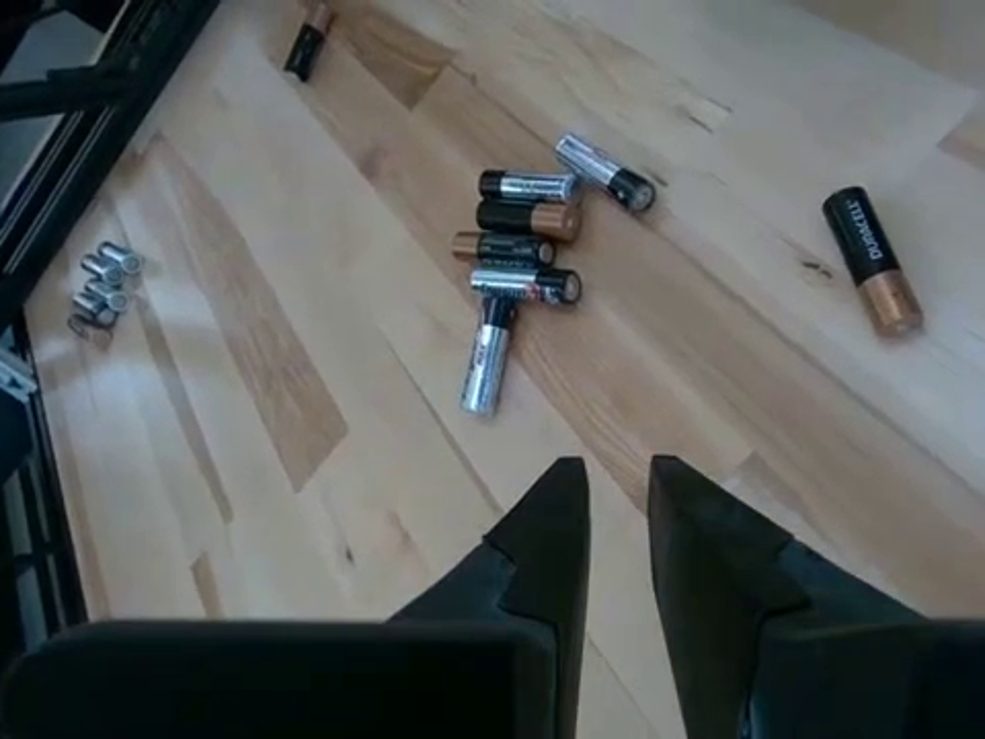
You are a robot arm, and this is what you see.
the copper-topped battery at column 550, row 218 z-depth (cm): 27.4
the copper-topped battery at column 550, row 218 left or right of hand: left
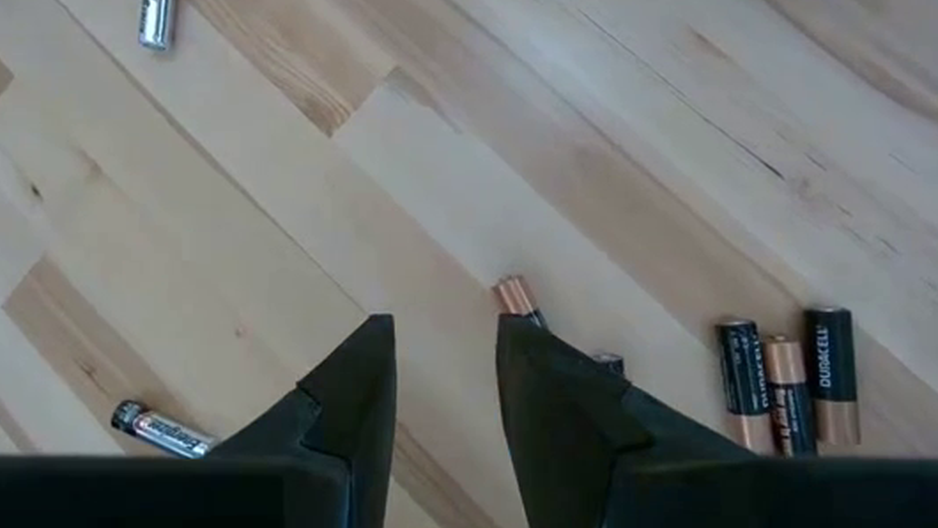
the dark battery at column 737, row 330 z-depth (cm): 21.1
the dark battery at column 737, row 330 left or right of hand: right
